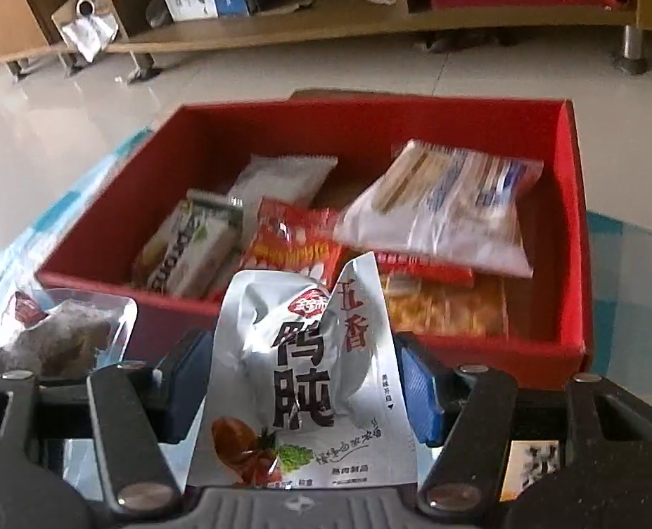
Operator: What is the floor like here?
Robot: It is a pale, shiny tiled floor.
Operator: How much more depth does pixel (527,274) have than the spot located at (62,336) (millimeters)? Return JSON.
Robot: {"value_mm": 32}
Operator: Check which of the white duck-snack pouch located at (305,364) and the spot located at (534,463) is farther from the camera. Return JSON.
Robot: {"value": "spot located at (534,463)"}
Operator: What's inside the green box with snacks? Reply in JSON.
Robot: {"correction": "The box is red, not green", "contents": "packaged snacks"}
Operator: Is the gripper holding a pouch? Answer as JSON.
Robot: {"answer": "yes"}
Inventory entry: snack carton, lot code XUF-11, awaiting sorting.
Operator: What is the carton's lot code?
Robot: The carton's lot code is XUF-11.
